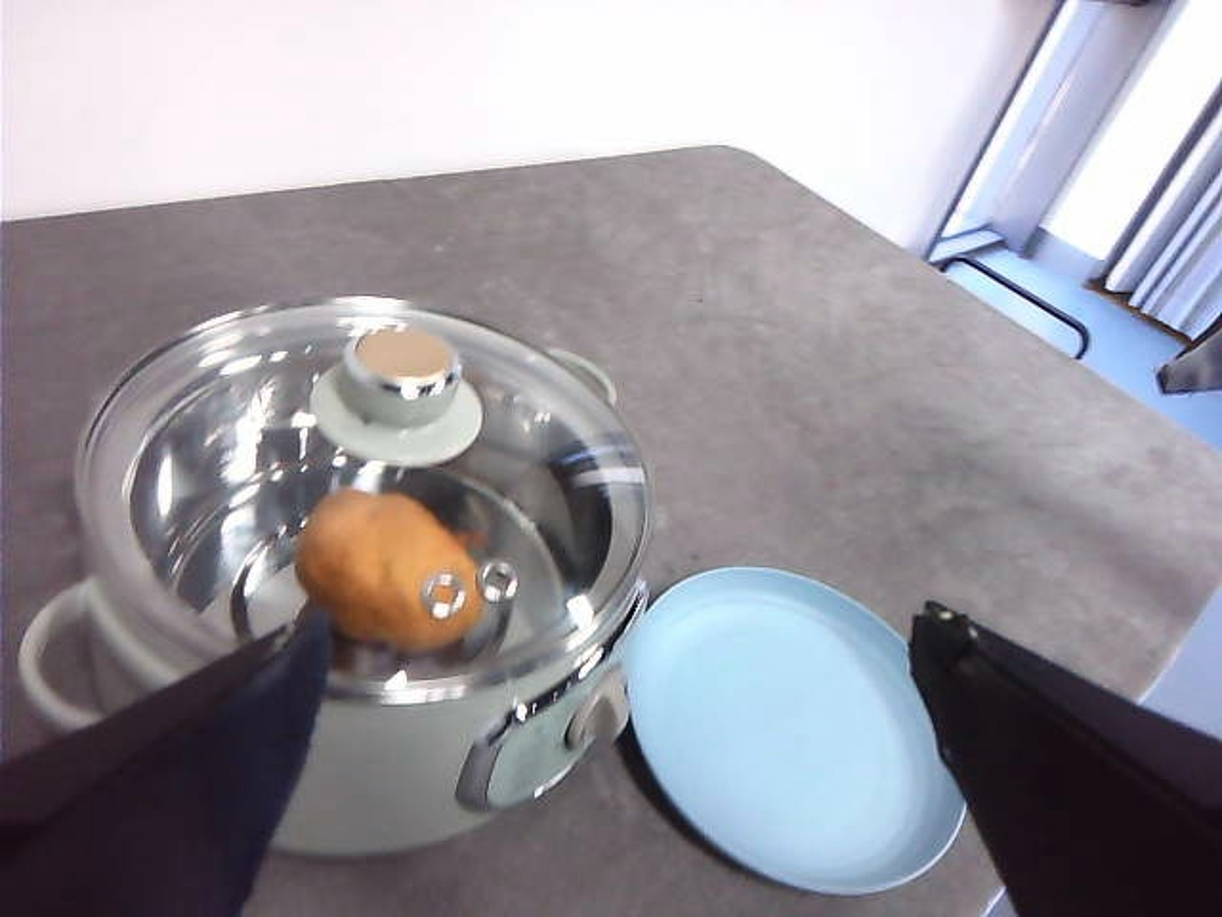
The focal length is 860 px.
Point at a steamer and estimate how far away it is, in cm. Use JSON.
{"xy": [384, 784], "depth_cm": 33.3}
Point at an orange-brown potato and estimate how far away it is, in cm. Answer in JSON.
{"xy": [384, 568], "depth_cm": 38.0}
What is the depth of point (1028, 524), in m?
0.711
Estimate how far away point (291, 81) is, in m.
0.756
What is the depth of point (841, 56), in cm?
125.4
